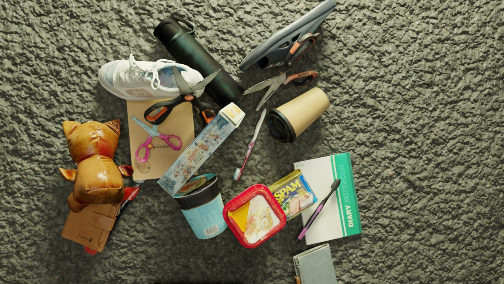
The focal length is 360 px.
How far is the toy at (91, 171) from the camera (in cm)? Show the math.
Edge pixels: (78, 122), (78, 212)
True size across the view ≈ 19.2 cm
Size in the image = 212 − 122 = 90 px
Distance = focal length × true size ÷ size in the image = 360 × 19.2 ÷ 90 = 76.8 cm
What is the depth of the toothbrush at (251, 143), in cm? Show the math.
Edge pixels: (265, 108), (235, 180)
True size across the view ≈ 18.7 cm
Size in the image = √((265 − 235)² + (180 − 108)²) = 78 px
Distance = focal length × true size ÷ size in the image = 360 × 18.7 ÷ 78 = 86.3 cm
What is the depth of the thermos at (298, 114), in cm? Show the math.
Edge pixels: (270, 132), (329, 101)
True size across the view ≈ 15.7 cm
Size in the image = √((329 − 270)² + (132 − 101)²) = 67 px
Distance = focal length × true size ÷ size in the image = 360 × 15.7 ÷ 67 = 84.4 cm
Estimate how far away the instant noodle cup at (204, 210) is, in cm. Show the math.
Edge pixels: (193, 177), (207, 238)
True size across the view ≈ 14.3 cm
Size in the image = √((207 − 193)² + (238 − 177)²) = 63 px
Distance = focal length × true size ÷ size in the image = 360 × 14.3 ÷ 63 = 81.7 cm
